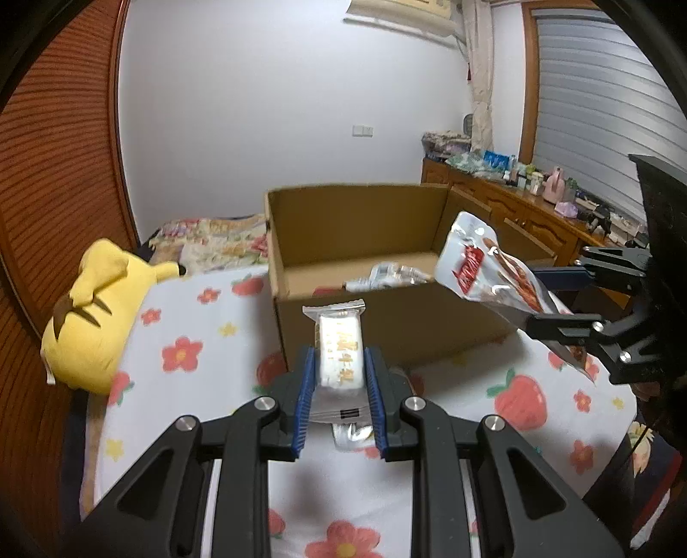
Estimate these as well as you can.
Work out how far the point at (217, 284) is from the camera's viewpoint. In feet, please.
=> about 1.2 feet
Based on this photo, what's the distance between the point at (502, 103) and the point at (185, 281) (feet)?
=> about 7.7 feet
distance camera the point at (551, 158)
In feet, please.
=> about 4.1 feet
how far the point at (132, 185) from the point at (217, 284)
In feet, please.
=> about 6.7 feet
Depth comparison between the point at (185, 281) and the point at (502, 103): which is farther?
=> the point at (502, 103)
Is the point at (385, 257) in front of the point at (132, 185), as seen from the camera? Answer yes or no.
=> yes
